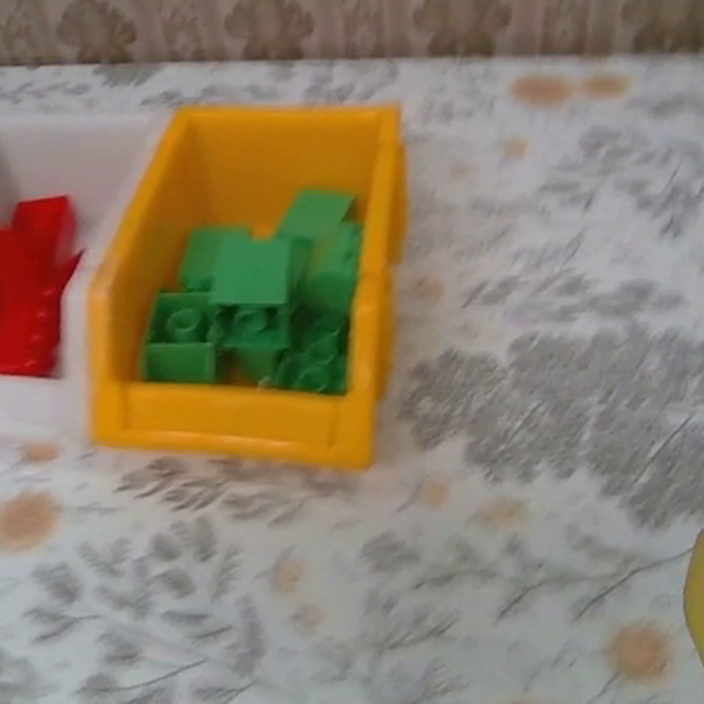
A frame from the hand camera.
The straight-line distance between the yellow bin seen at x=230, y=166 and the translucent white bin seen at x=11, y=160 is 13.3 cm.
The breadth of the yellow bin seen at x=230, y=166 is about 12.4 cm.
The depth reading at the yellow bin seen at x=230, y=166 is 43.2 cm.
